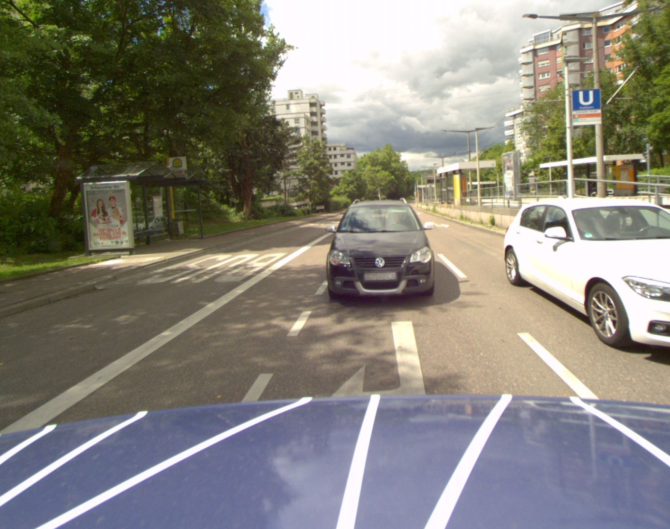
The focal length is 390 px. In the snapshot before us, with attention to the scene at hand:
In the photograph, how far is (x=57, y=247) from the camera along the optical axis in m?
14.8

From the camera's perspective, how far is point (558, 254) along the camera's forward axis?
453cm

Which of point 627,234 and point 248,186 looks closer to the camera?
point 627,234

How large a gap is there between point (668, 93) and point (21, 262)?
57.3 m

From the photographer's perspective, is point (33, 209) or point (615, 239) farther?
point (33, 209)

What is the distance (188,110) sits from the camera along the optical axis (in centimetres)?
1494

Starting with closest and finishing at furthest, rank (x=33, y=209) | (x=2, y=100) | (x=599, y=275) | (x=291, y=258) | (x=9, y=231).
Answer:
(x=599, y=275) < (x=2, y=100) < (x=291, y=258) < (x=9, y=231) < (x=33, y=209)

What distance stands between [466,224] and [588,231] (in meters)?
14.2

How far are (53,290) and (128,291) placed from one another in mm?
1277

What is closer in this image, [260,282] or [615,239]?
[615,239]

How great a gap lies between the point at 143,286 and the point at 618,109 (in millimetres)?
52007

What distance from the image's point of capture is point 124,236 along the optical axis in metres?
12.2

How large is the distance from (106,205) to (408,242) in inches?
392

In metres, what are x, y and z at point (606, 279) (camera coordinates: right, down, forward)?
(2.64, 0.15, 3.57)

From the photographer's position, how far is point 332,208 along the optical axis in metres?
51.7

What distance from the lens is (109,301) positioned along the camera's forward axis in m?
7.67

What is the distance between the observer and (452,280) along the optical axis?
7.50m

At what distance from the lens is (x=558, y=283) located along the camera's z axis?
4456 millimetres

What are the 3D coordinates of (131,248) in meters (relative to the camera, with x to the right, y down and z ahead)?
(-5.91, -0.57, 12.34)

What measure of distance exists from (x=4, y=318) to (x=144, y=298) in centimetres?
185

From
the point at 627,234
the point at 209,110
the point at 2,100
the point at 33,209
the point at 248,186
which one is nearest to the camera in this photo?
the point at 627,234

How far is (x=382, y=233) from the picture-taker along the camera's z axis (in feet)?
27.1

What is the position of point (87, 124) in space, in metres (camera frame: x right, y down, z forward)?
(-8.53, -4.96, 13.97)
